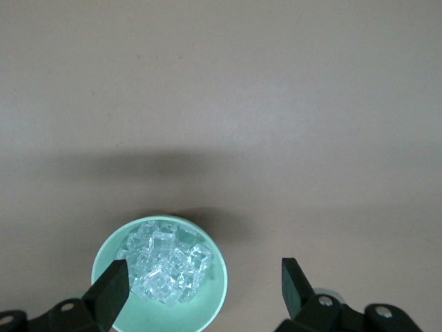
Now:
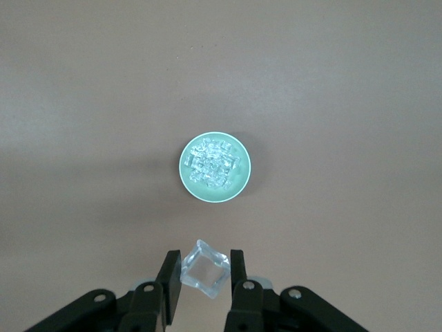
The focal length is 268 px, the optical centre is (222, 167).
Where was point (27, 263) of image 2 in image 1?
out of view
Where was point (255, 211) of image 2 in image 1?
out of view
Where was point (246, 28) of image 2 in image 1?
[235, 34]
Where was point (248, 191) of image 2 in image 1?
[223, 306]
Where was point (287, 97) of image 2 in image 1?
[298, 154]
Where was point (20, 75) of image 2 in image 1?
out of view
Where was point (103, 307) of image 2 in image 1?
on the gripper
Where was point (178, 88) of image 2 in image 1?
[110, 127]
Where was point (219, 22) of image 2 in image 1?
[189, 19]
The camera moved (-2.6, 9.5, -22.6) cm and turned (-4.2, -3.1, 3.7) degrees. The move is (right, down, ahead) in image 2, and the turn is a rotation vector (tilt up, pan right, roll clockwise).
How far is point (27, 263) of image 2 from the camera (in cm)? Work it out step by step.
In image 1: out of view, so can't triangulate
Estimated depth ≈ 58.9 cm
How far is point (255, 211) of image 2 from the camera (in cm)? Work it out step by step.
In image 1: out of view, so can't triangulate
Estimated depth ≈ 57.1 cm
